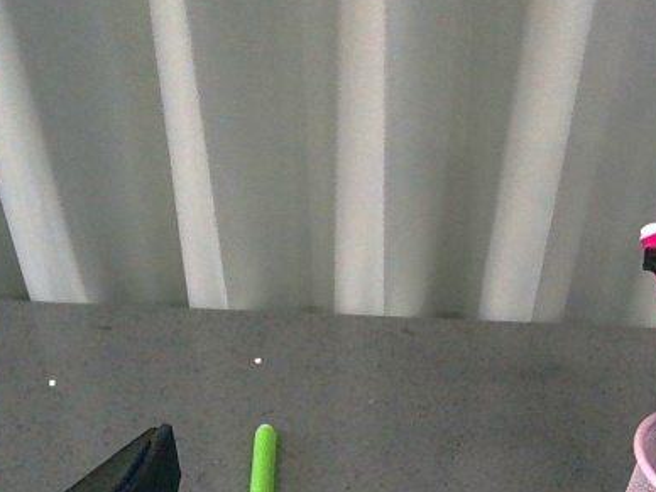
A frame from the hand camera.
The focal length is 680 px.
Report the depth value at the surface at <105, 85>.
24.2 inches.

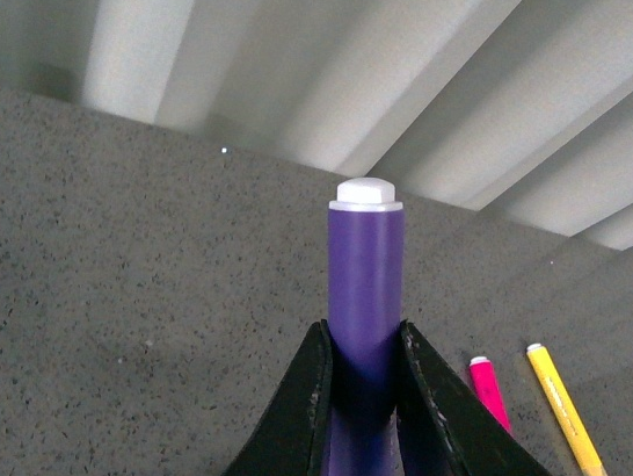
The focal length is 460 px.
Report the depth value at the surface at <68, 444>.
7.9 inches.

